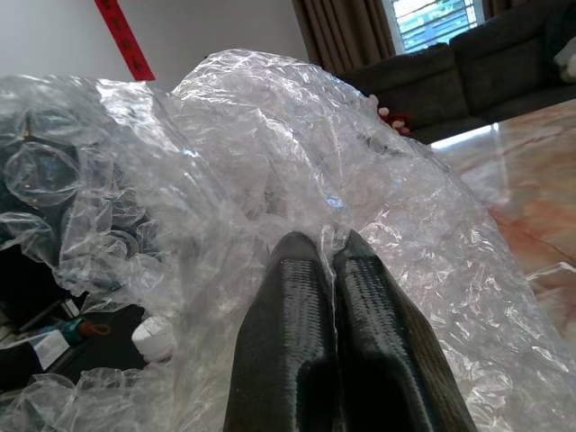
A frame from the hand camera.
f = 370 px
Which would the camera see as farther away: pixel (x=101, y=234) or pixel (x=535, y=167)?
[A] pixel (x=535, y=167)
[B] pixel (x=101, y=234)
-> [A]
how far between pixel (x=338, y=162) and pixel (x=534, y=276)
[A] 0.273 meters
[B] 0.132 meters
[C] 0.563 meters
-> [A]
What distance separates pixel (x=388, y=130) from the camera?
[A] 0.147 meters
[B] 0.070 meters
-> [A]
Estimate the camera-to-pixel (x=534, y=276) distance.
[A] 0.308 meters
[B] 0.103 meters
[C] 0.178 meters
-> [A]
